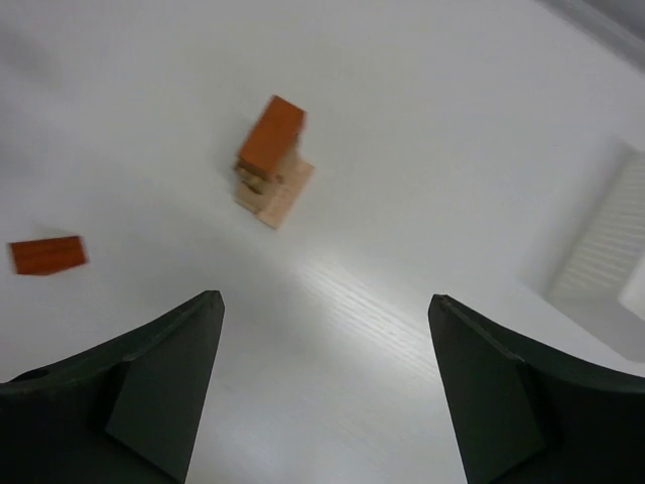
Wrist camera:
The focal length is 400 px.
How wide does the hand have to open to take the reddish-brown block at (47,256)? Use inches. -> Roughly 1.3 inches.
What is the depth value of the reddish-brown block at (47,256)? Use inches. -> Roughly 14.3 inches.
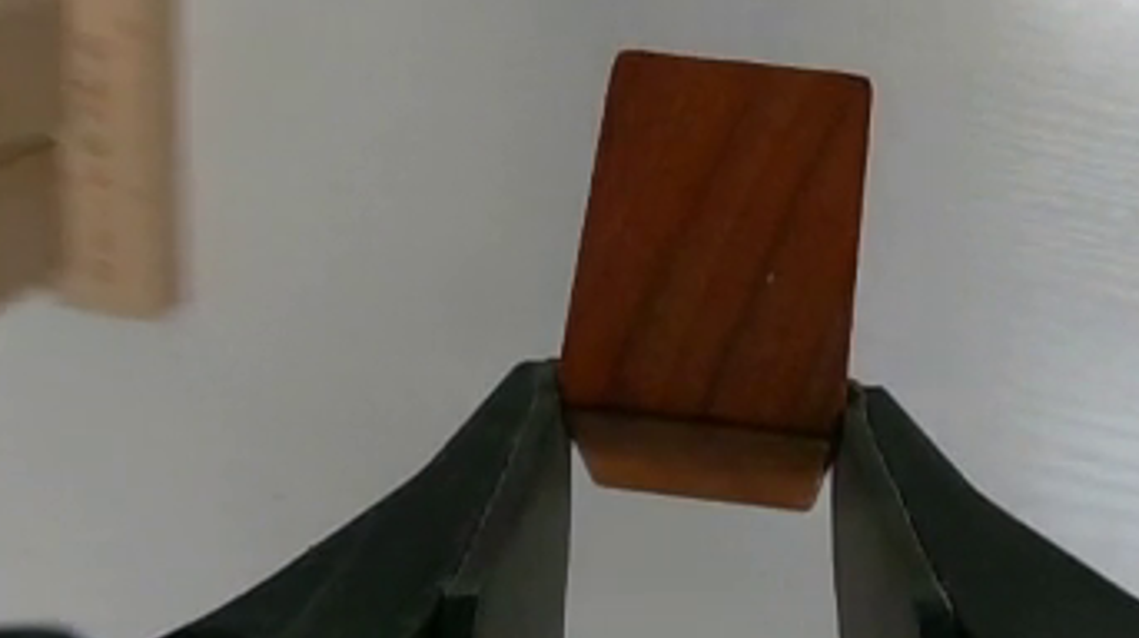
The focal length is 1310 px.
What is the depth value of the reddish-brown block at (708,327)? Use inches. -> Roughly 5.3 inches.
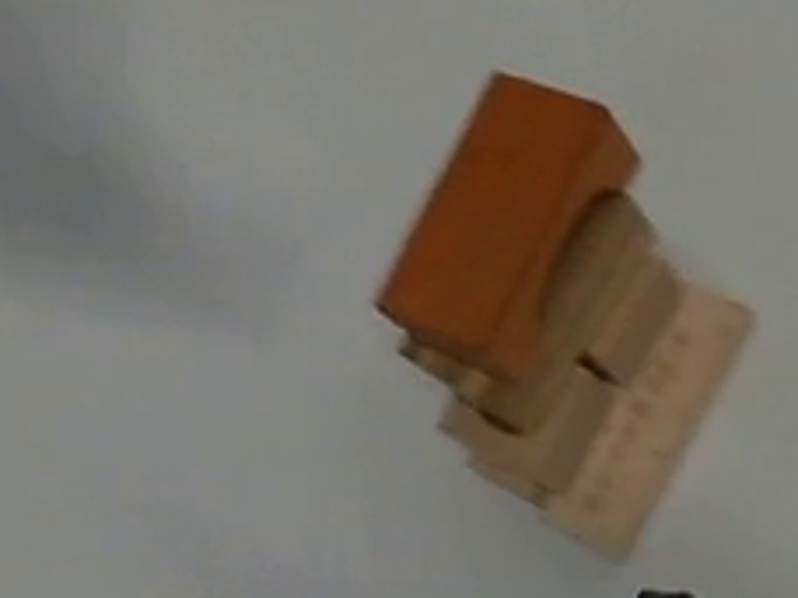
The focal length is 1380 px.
What is the depth value of the wood block tower at (537,292)? Use inches. -> Roughly 11.8 inches.
